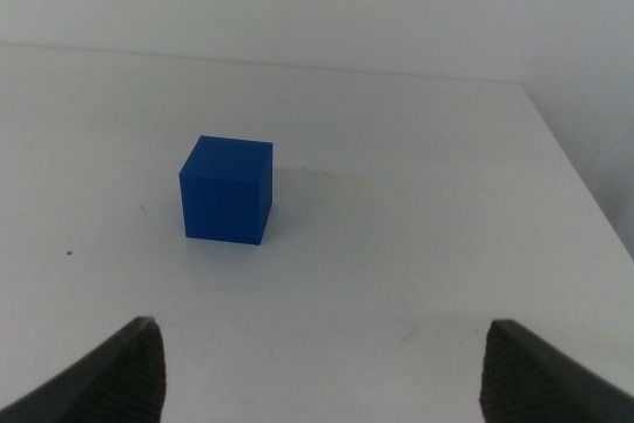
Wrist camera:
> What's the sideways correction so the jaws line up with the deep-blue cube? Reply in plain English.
The TCP must translate sideways to align with the deep-blue cube, by 55 millimetres to the left.
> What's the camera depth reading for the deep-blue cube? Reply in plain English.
The photo places the deep-blue cube at a depth of 345 millimetres.
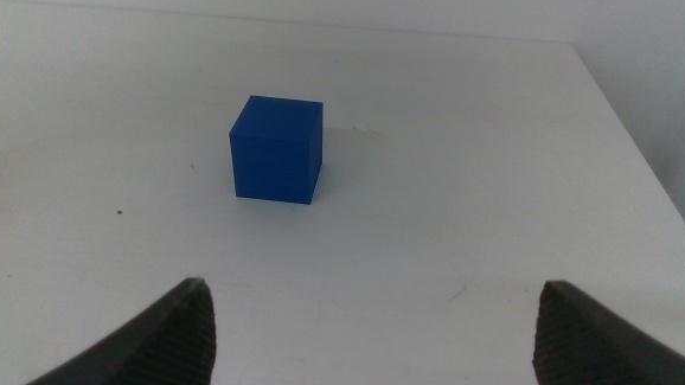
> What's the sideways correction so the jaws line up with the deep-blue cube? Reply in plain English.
The TCP must translate sideways to align with the deep-blue cube, by 56 millimetres to the left.
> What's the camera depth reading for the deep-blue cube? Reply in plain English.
The photo places the deep-blue cube at a depth of 341 millimetres.
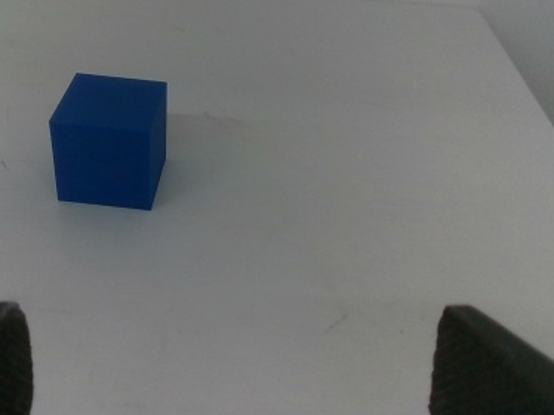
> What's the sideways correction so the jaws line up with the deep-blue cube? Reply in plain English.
The TCP must translate sideways to align with the deep-blue cube, by 56 millimetres to the left.
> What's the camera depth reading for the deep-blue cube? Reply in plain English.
The photo places the deep-blue cube at a depth of 340 millimetres.
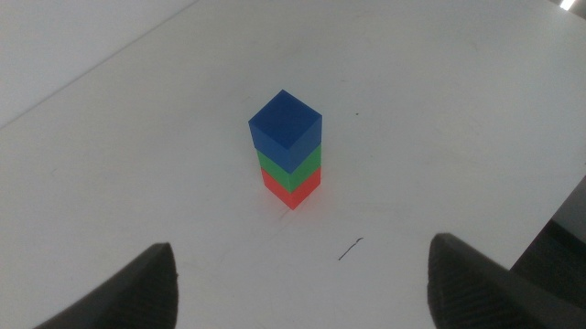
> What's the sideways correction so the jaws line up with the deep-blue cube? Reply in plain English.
The TCP must translate sideways to align with the deep-blue cube, by 10 millimetres to the left.
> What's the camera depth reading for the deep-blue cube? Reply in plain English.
The photo places the deep-blue cube at a depth of 388 millimetres.
